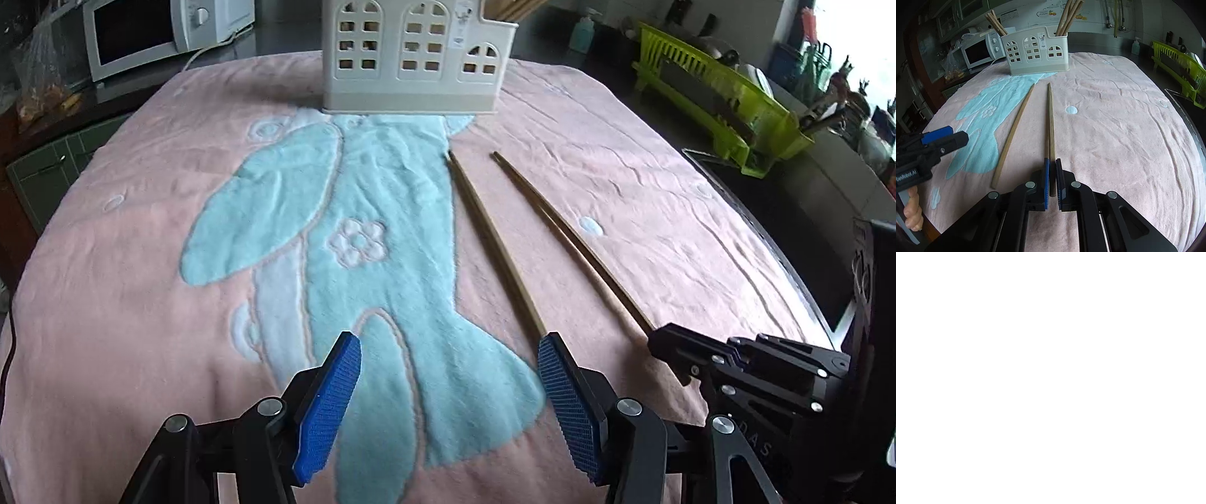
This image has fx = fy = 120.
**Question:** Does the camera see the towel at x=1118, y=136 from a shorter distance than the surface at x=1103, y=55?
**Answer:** Yes

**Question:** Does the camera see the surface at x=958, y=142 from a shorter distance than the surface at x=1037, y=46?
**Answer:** Yes

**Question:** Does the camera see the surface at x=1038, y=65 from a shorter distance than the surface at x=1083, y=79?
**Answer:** No

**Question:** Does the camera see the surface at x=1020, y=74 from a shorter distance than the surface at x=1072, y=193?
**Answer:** No

